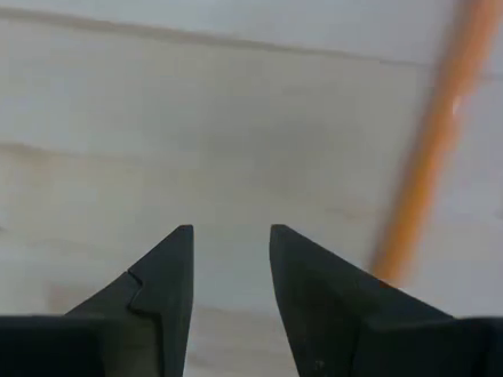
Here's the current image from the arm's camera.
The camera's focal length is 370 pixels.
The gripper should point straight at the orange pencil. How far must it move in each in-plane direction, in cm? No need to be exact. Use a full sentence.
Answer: For the TCP to aim directly at the orange pencil, the required in-plane correction is 6 centimetres to the right and 3 centimetres up.
